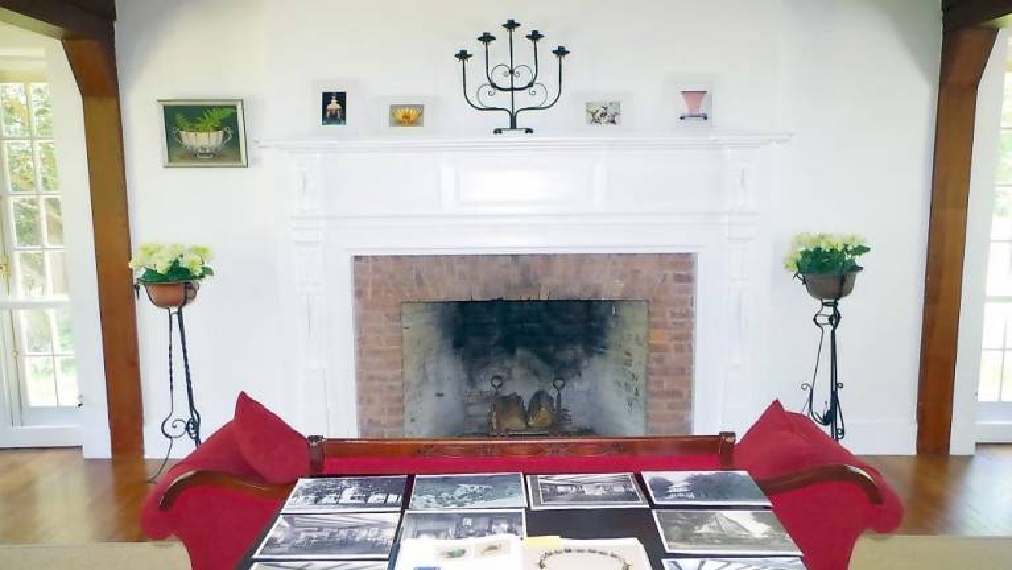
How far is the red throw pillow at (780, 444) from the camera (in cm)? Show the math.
Opposite edges: (798, 414), (756, 479)
Physical size ≈ 23.0 cm
Apparent size = sqrt((798 - 756)^2 + (479 - 414)^2) = 77 px
Focal length ≈ 680 px
Depth = focal length * physical size / apparent size = 680 * 23.0 / 77 = 203.1 cm
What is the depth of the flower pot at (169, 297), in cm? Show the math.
Opposite edges: (141, 285), (199, 283)
Physical size ≈ 26.9 cm
Apparent size = sqrt((199 - 141)^2 + (285 - 283)^2) = 58 px
Depth = focal length * physical size / apparent size = 680 * 26.9 / 58 = 315.4 cm
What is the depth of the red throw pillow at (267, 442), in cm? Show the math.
Opposite edges: (234, 414), (309, 473)
Physical size ≈ 28.9 cm
Apparent size = sqrt((309 - 234)^2 + (473 - 414)^2) = 95 px
Depth = focal length * physical size / apparent size = 680 * 28.9 / 95 = 206.9 cm
